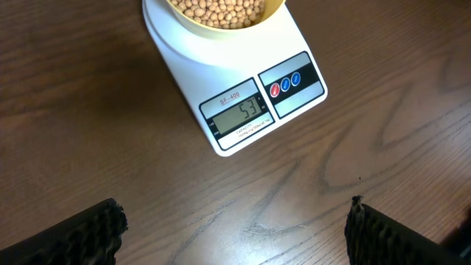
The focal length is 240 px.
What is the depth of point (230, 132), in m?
0.250
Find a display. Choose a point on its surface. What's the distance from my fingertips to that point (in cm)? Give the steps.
Where the fingertips would meet: at (235, 217), depth ~ 9.5 cm
Display: at (246, 110), depth ~ 25.5 cm
Ahead = object depth - fingertip depth = 25.5 - 9.5 = 16.0 cm
Right of the fingertips ~ 1.0 cm
Down from the fingertips ~ -5.8 cm
Total distance = sqrt(ahead**2 + right**2 + down**2) = sqrt(16.0**2 + 1.0**2 + (-5.8)**2) = 17.0 cm
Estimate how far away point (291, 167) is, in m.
0.279
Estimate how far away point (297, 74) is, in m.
0.270
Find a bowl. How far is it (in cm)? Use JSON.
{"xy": [204, 32], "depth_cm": 20.0}
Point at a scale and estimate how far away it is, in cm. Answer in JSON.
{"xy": [249, 79], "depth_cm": 25.5}
